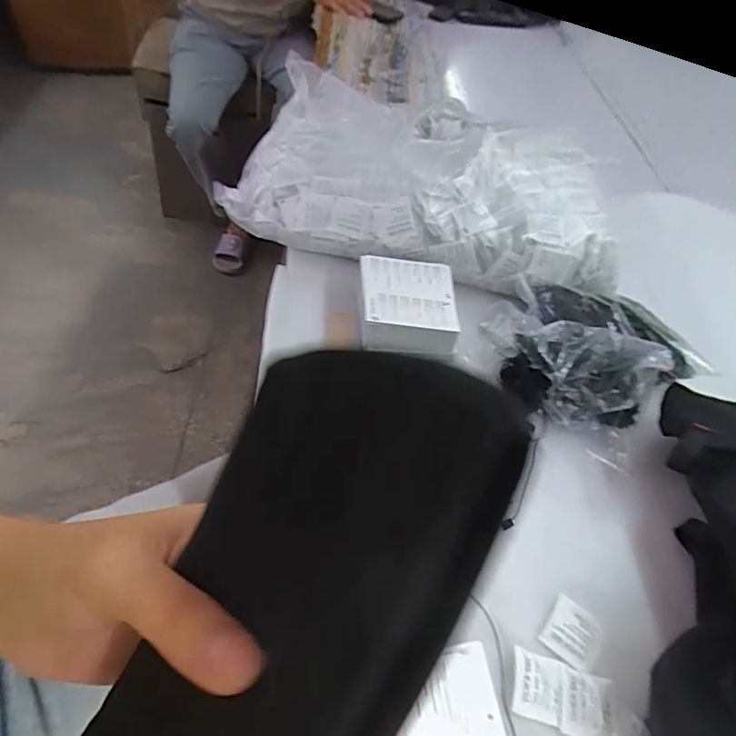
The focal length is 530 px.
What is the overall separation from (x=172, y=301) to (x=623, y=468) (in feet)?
4.931

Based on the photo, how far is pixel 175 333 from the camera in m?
1.562

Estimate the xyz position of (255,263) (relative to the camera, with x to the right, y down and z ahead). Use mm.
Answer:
(-358, -335, 1695)

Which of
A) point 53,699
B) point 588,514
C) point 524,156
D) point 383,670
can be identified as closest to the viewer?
point 383,670

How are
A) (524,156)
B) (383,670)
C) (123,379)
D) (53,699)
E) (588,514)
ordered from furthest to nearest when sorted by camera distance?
(123,379), (524,156), (588,514), (53,699), (383,670)

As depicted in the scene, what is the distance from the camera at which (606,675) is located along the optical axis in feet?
1.195

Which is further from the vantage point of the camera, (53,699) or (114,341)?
(114,341)

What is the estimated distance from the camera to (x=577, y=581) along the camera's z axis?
0.410 meters

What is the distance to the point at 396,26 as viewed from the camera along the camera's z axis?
1.180 meters

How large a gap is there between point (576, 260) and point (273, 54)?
4.720 ft

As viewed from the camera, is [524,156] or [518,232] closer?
[518,232]

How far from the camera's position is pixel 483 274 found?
585 mm

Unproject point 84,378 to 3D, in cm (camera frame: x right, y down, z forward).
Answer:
(-73.8, 2.7, 138.4)

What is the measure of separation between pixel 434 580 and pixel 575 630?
32.4cm

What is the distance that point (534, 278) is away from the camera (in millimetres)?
575

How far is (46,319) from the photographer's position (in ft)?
4.729

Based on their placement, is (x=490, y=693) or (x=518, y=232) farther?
(x=518, y=232)

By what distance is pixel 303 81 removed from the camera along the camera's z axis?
761 mm

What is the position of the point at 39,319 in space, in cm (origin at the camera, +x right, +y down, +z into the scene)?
(-89.6, -13.3, 144.7)

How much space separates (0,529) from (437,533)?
183 millimetres

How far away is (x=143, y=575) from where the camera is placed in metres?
0.156

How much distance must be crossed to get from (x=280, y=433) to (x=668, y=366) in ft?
1.344

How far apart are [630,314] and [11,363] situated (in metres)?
1.474
